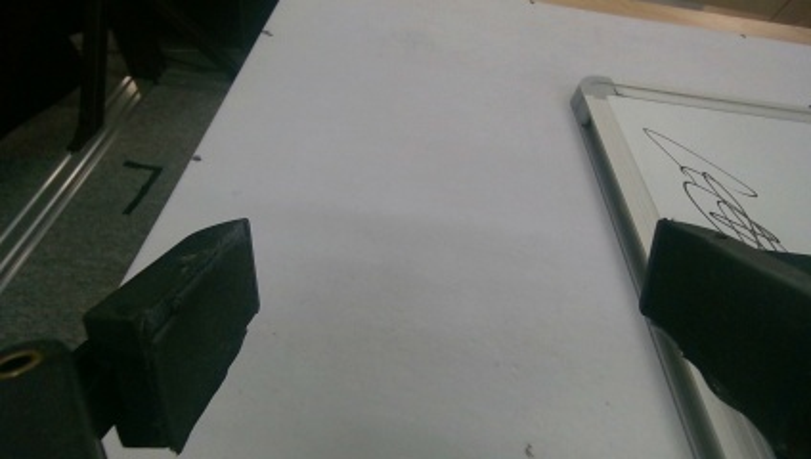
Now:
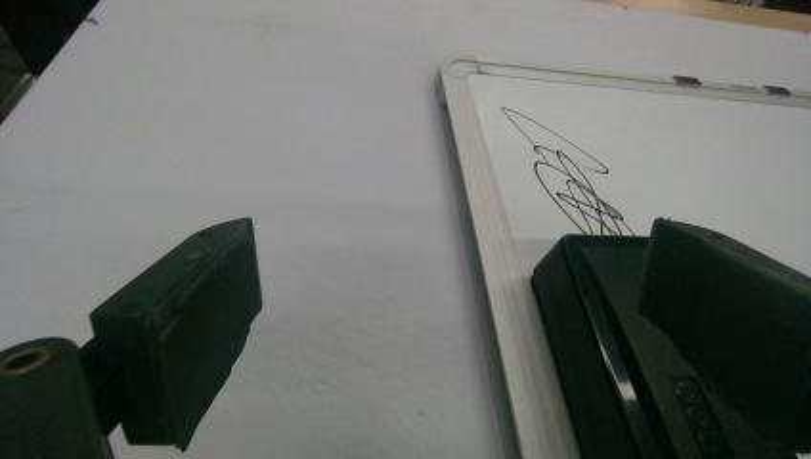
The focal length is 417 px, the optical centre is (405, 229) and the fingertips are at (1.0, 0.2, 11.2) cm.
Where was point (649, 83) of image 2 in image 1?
[787, 111]
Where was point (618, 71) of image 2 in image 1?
[754, 99]
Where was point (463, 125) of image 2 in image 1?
[612, 143]
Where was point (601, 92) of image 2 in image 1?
[739, 118]
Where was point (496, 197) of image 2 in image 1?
[653, 212]
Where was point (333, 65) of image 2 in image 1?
[477, 82]
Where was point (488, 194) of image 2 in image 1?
[647, 208]
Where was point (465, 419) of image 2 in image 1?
[649, 413]
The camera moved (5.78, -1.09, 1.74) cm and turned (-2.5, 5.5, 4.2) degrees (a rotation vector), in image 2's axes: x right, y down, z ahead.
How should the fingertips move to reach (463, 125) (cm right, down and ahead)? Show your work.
Match in image 1: (612, 143)
Lens distortion: small
Corrected for the turn = (612, 143) rotated by (2.5, -5.5, -4.2) degrees = (559, 115)
Parallax in x = 559 − 463 = 96 px
Pixels from centre = 559 − 405 = 154 px
Depth = (focal length × move right − pixels from centre × move ahead) ÷ parallax = (417 × 5.78 − 154 × 1.74) ÷ 96 = (2410.26 − 267.96) ÷ 96 = 2142.3 ÷ 96 = 22.3 cm
Right of the camera = (x − centre x) × depth ÷ focal length = (463 − 405) × 22.3 ÷ 417 = 3.1 cm
Down from the camera = (y − centre y) × depth ÷ focal length = (125 − 229) × 22.3 ÷ 417 = -5.6 cm
From the fingertips = (right, down, depth) − fingertips = (3.1, -5.6, 22.3) − (1.0, 0.2, 11.2) = (2.1, -5.8, 11.1) cm
Would the fingertips close on that exact spot? no
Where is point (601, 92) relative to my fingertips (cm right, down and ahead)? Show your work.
Match in image 1: (739, 118)
Lens distortion: small
Corrected for the turn = (739, 118) rotated by (2.5, -5.5, -4.2) degrees = (673, 85)
Parallax in x = 673 − 601 = 72 px
Pixels from centre = 673 − 405 = 268 px
Depth = (focal length × move right − pixels from centre × move ahead) ÷ parallax = (417 × 5.78 − 268 × 1.74) ÷ 72 = (2410.26 − 466.32) ÷ 72 = 1943.94 ÷ 72 = 27.0 cm
Right of the camera = (x − centre x) × depth ÷ focal length = (601 − 405) × 27.0 ÷ 417 = 12.7 cm
Down from the camera = (y − centre y) × depth ÷ focal length = (92 − 229) × 27.0 ÷ 417 = -8.9 cm
From the fingertips = (right, down, depth) − fingertips = (12.7, -8.9, 27.0) − (1.0, 0.2, 11.2) = (11.7, -9.1, 15.8) cm
Would the fingertips close on that exact spot? no
